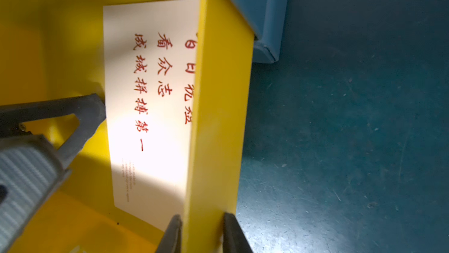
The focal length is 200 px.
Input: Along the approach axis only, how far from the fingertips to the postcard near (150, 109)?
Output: 0.058 metres
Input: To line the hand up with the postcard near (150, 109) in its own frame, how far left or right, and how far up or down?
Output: 0.031 metres left, then 0.030 metres up
